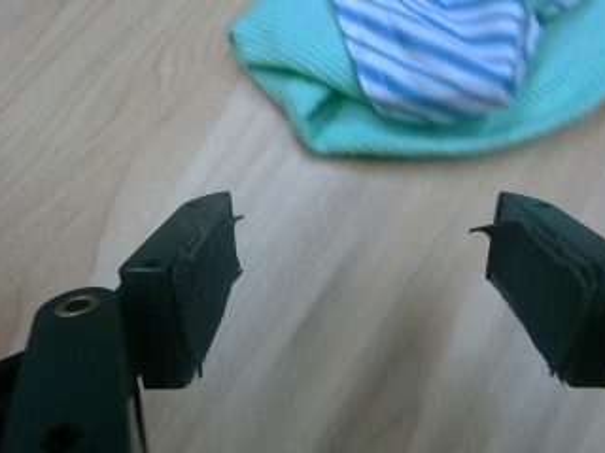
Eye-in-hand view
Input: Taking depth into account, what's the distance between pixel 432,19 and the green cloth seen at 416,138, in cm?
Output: 4.5
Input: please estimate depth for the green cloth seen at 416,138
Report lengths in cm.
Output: 14.6
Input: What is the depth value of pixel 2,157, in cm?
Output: 17.3
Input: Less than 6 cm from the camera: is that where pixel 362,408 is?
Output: no
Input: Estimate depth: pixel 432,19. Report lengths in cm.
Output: 14.7
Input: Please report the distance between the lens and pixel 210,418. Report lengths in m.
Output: 0.126
